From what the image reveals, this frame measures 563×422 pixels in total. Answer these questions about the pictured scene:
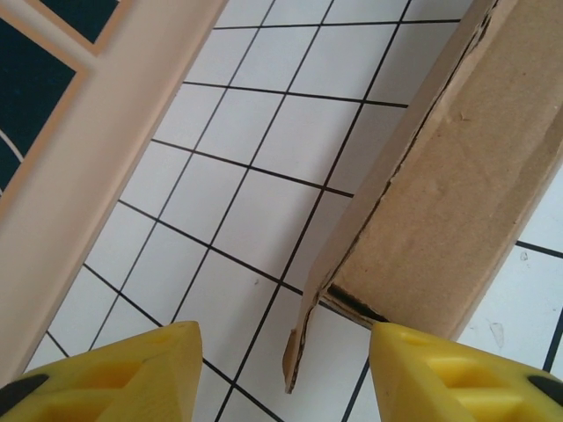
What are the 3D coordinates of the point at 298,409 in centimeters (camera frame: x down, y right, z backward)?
(15.7, 1.5, -27.7)

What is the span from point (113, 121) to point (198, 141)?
14.4 cm

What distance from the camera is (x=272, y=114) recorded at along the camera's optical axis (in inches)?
16.07

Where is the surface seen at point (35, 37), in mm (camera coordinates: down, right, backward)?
(-206, -287, -405)

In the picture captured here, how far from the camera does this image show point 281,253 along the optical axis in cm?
33.6

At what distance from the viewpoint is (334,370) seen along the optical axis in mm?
274

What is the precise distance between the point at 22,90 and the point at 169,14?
0.232 m

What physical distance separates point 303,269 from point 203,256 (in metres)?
0.122

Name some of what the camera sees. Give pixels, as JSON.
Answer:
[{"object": "paper box", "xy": [457, 192]}]

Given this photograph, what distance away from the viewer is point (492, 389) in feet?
0.197

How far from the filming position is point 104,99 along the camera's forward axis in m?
0.480

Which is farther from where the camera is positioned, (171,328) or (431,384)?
(171,328)

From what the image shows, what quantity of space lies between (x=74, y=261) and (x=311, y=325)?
378 mm

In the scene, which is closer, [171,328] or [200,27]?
[171,328]

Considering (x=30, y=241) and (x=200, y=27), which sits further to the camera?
(x=200, y=27)

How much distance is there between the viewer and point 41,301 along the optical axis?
1.597 feet

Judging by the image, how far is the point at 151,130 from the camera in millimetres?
516

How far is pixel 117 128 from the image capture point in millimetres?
503
